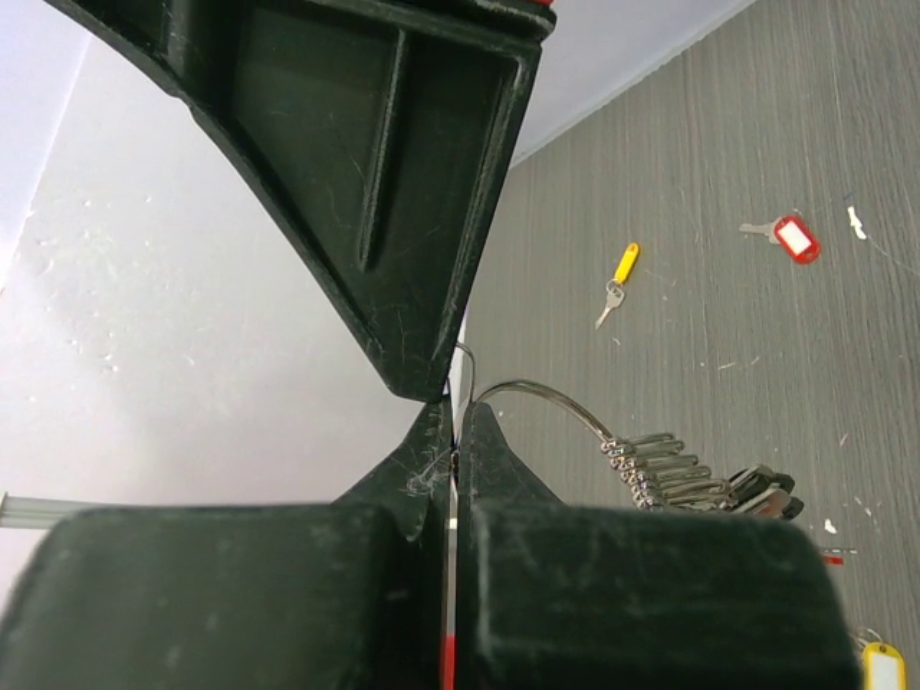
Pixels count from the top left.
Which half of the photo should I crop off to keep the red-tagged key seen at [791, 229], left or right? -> left
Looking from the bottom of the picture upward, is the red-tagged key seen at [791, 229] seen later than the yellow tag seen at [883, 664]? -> yes
